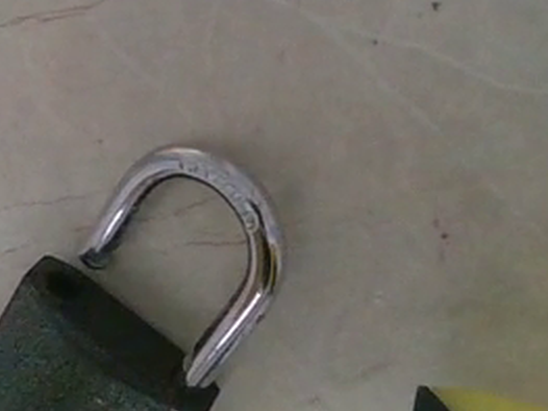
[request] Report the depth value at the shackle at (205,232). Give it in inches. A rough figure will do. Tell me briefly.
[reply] The shackle at (205,232) lies at roughly 4 inches from the camera.
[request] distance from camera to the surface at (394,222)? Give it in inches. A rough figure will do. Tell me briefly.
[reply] The distance between the lens and the surface at (394,222) is 4 inches.
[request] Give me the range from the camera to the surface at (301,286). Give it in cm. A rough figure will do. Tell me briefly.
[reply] The camera is separated from the surface at (301,286) by 11 centimeters.
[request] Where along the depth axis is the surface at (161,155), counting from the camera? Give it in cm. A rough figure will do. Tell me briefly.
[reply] The distance between the lens and the surface at (161,155) is 11 centimeters.
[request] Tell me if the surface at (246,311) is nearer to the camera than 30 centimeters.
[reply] Yes
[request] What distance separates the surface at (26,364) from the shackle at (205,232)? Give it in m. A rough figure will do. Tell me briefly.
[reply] Measured point to point, the surface at (26,364) and the shackle at (205,232) are 0.03 meters apart.
